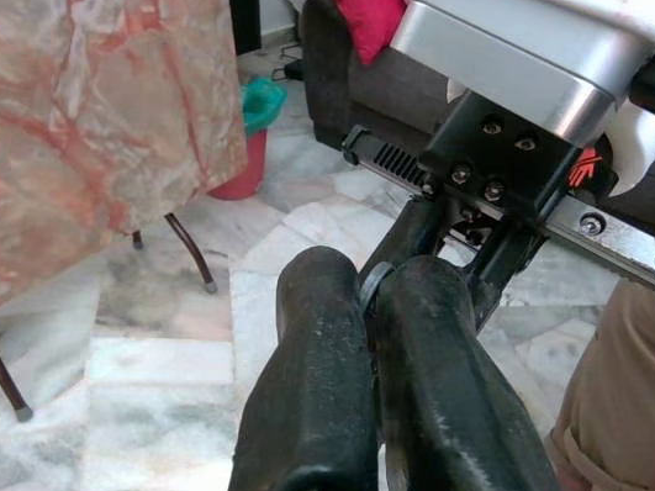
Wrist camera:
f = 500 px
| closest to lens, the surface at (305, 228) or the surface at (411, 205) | The surface at (411, 205). |
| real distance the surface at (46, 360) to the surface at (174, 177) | 48.2 centimeters. |
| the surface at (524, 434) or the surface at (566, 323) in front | The surface at (524, 434). |
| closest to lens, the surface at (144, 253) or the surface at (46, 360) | The surface at (46, 360). |
